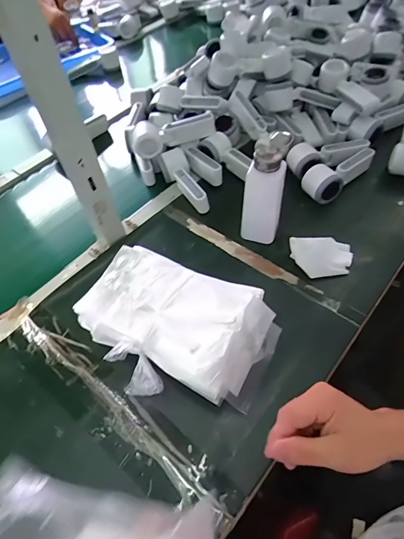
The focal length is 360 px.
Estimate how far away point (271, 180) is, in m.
0.540
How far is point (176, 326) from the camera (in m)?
0.472
